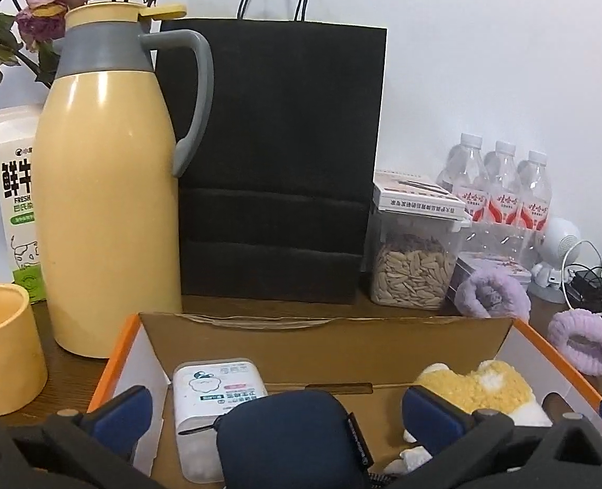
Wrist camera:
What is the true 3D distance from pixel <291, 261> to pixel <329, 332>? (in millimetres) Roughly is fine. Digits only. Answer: 172
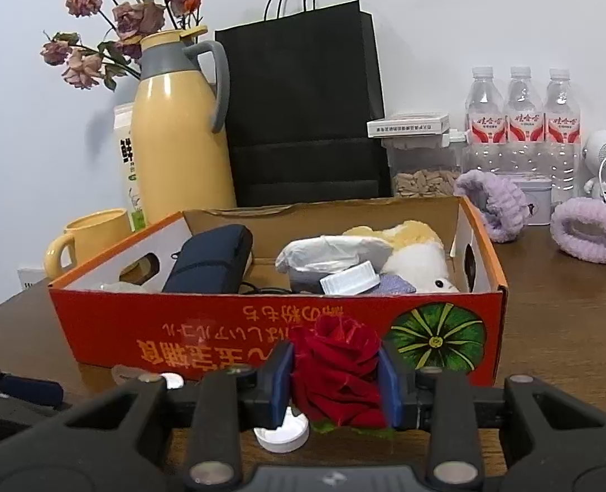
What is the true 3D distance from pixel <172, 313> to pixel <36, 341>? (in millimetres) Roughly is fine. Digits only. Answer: 227
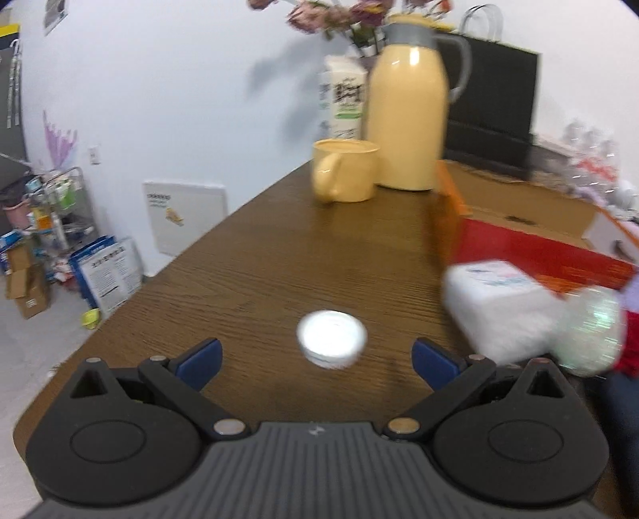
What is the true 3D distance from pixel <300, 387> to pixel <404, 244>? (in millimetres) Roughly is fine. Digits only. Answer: 210
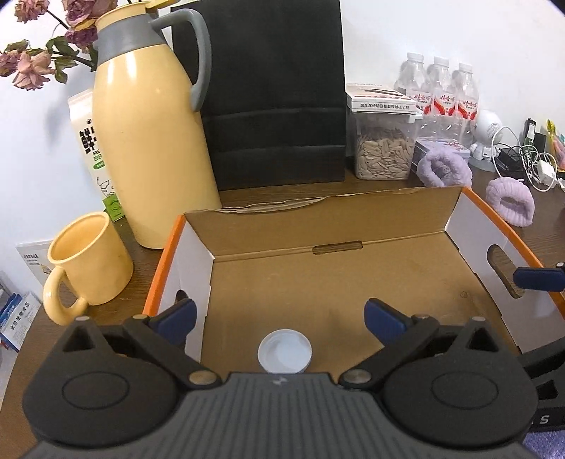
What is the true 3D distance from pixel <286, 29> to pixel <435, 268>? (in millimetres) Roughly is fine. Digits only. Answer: 366
